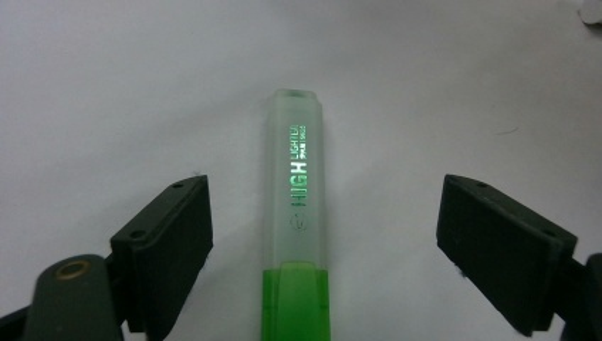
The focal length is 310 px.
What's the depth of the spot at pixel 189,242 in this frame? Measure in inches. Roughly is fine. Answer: ~3in.
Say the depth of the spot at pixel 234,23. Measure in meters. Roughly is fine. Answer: ~0.18m.
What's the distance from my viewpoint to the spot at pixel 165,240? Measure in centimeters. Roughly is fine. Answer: ~7cm.
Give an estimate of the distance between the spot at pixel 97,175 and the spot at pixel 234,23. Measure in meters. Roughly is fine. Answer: ~0.11m.
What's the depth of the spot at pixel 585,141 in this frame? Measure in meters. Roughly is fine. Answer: ~0.17m.
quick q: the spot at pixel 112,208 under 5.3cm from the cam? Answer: Nope.
